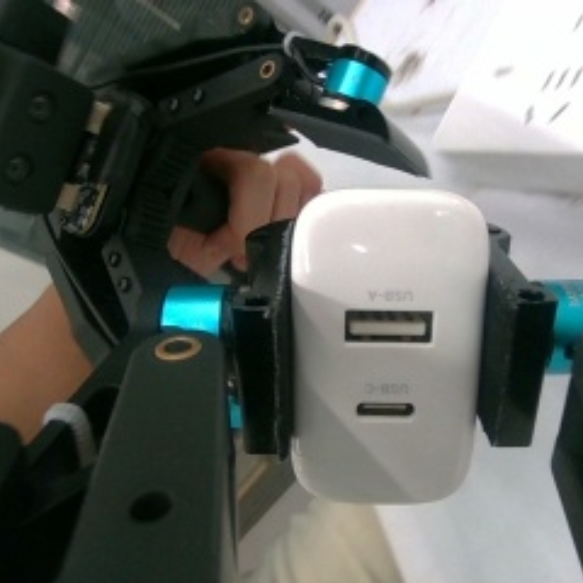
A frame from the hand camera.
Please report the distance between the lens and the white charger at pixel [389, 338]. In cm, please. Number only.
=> 9.5
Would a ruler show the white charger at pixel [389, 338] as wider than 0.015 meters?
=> Yes
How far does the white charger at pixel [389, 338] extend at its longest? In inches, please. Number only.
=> 2.3
